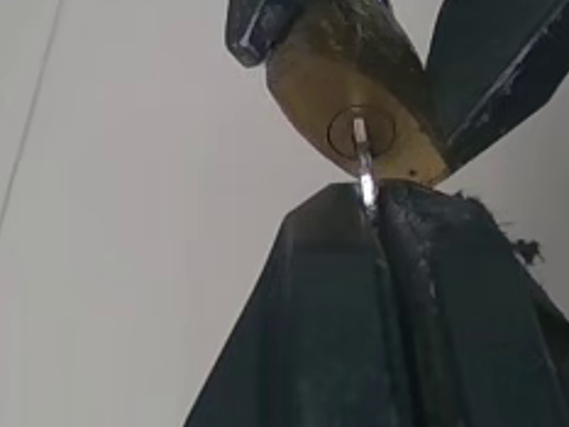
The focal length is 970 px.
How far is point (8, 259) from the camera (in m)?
0.36
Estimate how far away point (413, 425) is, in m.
0.07
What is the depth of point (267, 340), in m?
0.07
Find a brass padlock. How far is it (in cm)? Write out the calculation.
Location: (345, 67)
Edges: (290, 123), (415, 56)
Apparent size = √((415 − 290)² + (123 − 56)²) = 142 px
Physical size ≈ 1.7 cm
Distance from the camera = focal length × physical size / apparent size = 970 × 1.7 / 142 = 11.6 cm
